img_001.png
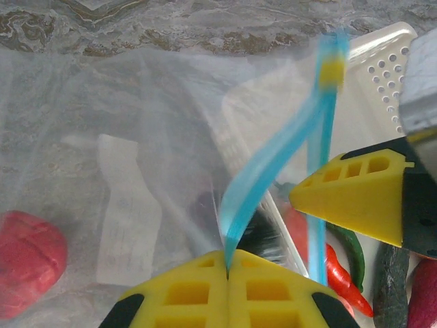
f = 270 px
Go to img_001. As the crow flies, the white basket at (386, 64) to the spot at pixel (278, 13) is 15.0 cm.
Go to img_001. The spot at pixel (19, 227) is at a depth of 20.1 cm.
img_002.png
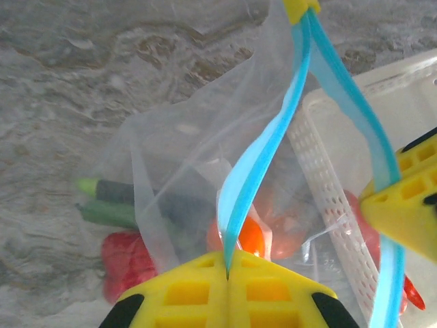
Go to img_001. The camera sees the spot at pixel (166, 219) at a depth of 27.2 cm.
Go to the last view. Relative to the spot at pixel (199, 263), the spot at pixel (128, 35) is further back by 27.8 cm.
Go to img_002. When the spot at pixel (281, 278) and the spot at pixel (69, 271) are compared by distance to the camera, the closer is the spot at pixel (281, 278).
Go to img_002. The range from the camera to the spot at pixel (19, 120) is 32.3 cm.
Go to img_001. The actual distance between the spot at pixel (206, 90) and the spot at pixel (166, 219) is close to 14.8 cm.
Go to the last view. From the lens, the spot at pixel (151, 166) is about 31.4 cm away.
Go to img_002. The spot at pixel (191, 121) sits 33.9 cm from the camera.
